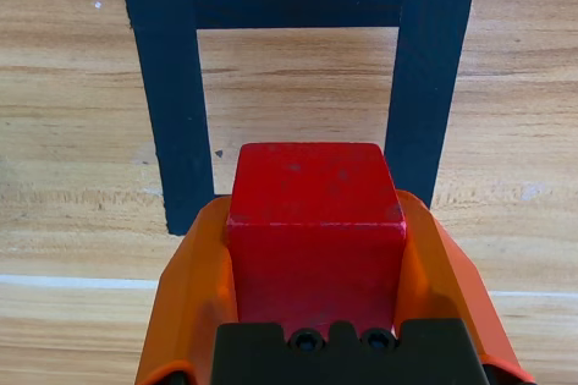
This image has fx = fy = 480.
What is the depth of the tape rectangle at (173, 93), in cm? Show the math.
Actual size ≈ 2.0 cm
Endpoints: (147, 98), (203, 89)
Size in pixels = sqrt((203 - 147)^2 + (98 - 89)^2) = 57 px
Depth = focal length * actual size / size in pixels = 480 * 2.0 / 57 = 16.8 cm
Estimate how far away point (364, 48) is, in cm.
14.9
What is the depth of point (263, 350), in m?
0.069
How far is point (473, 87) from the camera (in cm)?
15.4
